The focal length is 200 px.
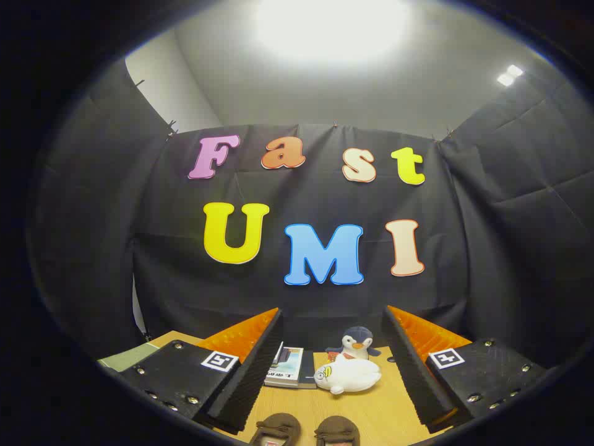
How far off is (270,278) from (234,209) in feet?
1.37

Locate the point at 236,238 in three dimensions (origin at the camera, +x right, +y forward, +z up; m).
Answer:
(-0.291, 0.942, -0.083)

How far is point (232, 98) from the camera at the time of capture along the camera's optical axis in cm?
204.5

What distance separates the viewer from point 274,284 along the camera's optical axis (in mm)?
874

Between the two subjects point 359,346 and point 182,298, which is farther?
point 182,298

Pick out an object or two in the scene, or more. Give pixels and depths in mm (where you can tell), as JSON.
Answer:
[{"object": "plush penguin", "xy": [356, 341], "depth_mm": 515}, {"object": "wooden table", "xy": [390, 409]}]

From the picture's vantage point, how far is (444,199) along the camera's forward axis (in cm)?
85.1

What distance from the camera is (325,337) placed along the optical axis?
0.78 m

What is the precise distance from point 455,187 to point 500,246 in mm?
478

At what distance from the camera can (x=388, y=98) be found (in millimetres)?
1706

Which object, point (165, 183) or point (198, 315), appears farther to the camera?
point (165, 183)

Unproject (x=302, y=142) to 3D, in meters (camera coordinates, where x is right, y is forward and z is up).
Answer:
(0.017, 1.087, 0.527)

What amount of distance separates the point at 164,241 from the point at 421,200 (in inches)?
55.07

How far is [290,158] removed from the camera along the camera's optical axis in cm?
105.5

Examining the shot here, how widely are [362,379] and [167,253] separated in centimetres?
107.3

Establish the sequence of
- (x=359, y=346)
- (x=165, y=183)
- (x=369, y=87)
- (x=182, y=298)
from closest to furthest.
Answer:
(x=359, y=346), (x=182, y=298), (x=165, y=183), (x=369, y=87)

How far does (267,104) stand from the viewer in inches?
83.34

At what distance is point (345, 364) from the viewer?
17.45 inches
